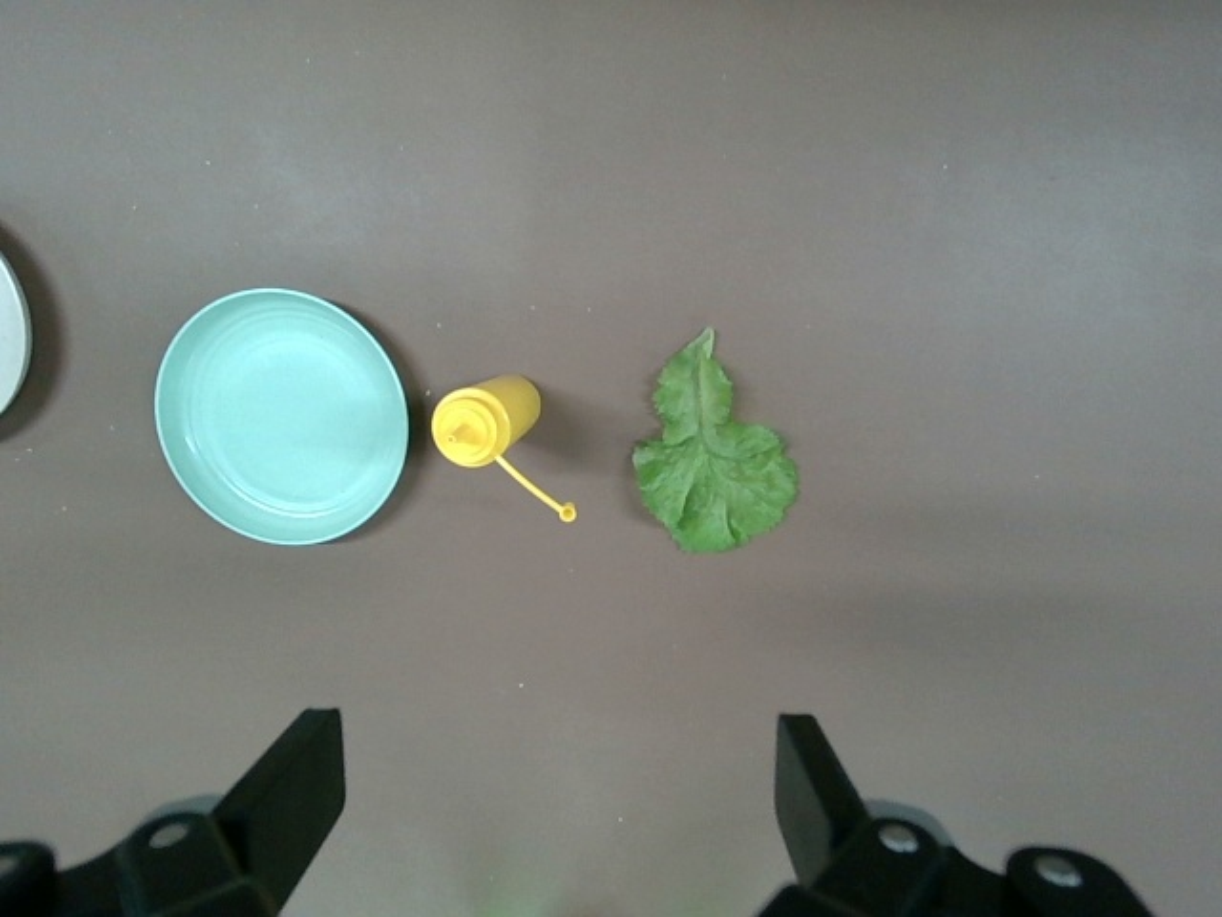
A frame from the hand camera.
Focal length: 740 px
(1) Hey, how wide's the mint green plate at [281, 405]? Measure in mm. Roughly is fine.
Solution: approx. 198 mm
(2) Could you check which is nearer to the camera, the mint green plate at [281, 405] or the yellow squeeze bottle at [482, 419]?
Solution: the yellow squeeze bottle
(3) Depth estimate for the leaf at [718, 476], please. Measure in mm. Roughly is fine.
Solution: approx. 570 mm
